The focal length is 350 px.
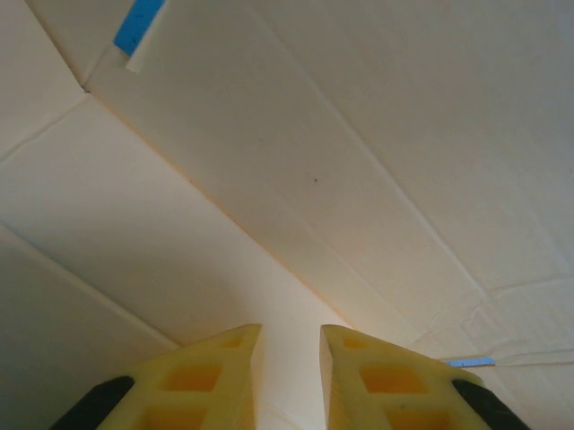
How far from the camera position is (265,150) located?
86 millimetres

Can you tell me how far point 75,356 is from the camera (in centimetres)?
7.5

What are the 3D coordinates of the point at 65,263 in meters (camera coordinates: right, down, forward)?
(-0.050, 0.011, 0.078)

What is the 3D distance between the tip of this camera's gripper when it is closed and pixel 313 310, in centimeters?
2.6

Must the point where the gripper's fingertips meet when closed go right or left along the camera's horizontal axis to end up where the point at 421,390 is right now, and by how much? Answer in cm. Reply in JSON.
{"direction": "right", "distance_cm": 2.3}

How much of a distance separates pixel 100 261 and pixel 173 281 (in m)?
0.018

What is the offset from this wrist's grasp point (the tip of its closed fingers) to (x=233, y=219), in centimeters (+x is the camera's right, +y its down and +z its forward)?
(-1.7, -3.3, 1.3)

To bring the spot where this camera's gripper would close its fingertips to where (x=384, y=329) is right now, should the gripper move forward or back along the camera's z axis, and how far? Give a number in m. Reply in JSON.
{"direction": "forward", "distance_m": 0.034}

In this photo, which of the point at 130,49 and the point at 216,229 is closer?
the point at 130,49

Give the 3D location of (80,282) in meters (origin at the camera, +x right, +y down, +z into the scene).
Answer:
(-0.047, 0.016, 0.079)

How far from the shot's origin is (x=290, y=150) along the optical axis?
0.274 ft

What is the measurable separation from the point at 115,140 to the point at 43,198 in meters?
0.023

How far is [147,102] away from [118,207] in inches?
1.07

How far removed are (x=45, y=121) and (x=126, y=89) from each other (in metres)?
0.020

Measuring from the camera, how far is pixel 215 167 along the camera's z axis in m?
0.094

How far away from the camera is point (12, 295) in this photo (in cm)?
7.1

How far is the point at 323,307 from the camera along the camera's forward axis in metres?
0.121

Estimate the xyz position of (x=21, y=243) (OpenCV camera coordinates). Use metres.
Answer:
(-0.057, 0.006, 0.074)

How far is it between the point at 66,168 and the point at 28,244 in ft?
0.063

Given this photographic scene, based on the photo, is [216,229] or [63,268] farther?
[216,229]

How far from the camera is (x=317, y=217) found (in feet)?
0.320

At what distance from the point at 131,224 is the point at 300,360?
0.066 metres

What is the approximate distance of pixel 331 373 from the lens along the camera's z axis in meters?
0.070

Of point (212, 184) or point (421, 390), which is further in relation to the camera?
point (212, 184)

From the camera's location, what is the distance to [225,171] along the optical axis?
0.310 ft
